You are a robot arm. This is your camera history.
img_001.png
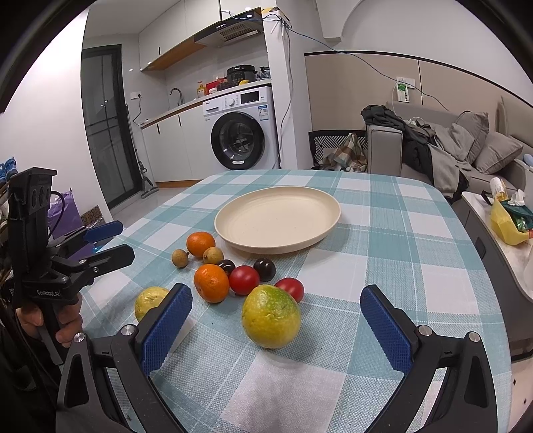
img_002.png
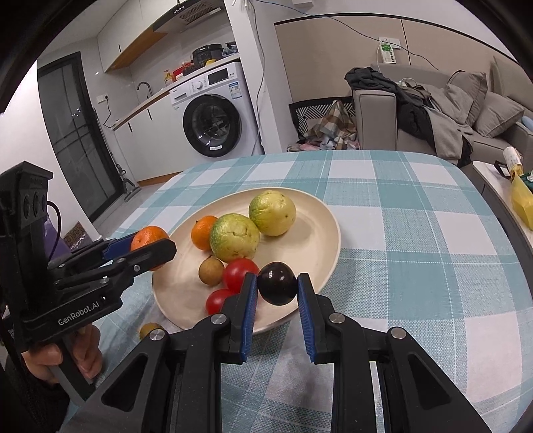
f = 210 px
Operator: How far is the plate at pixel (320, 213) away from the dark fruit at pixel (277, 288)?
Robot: 129 mm
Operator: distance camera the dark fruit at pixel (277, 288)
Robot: 119 mm
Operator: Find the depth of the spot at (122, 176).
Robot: 2007 mm
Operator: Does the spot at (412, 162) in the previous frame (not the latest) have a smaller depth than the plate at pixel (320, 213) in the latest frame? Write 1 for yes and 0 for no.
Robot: 0
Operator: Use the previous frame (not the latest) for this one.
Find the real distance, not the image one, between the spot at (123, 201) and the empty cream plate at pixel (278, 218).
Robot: 2714 mm
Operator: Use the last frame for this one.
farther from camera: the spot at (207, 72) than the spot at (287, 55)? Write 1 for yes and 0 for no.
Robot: 0
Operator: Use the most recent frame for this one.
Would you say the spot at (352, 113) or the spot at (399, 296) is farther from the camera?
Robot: the spot at (352, 113)
